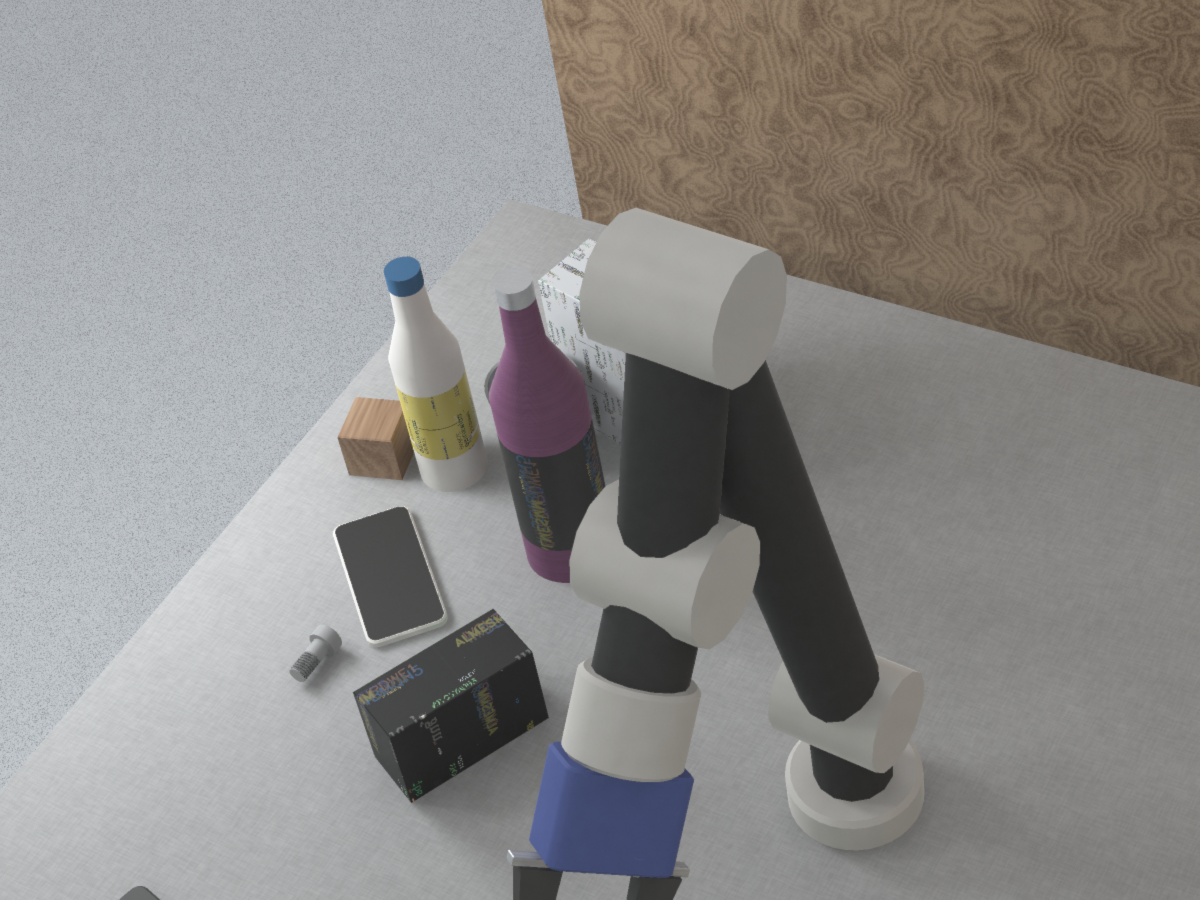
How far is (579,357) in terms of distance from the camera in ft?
6.504

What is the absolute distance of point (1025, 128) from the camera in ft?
6.738

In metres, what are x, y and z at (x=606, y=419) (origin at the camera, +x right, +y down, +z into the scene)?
(0.006, -0.026, 2.017)

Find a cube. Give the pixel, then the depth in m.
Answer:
(376, 439), 2.003 m

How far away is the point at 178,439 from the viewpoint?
306.3 cm

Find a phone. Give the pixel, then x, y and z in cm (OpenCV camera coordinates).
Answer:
(389, 576), at (-17.6, 10.6, 194.6)

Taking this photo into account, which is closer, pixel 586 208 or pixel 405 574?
pixel 405 574

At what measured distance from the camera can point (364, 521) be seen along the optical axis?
1994 millimetres

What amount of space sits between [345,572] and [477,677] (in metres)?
0.243

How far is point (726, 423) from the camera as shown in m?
1.288

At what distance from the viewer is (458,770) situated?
1799 millimetres

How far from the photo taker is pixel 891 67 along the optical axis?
208.5 cm

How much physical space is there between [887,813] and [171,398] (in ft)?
5.485

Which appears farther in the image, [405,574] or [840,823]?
[405,574]

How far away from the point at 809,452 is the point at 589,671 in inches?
26.22

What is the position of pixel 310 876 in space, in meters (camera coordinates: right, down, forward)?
(-0.218, 0.321, 1.754)

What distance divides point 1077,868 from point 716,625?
18.27 inches

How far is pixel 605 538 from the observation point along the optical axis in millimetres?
1339

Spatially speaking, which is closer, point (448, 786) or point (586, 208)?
point (448, 786)
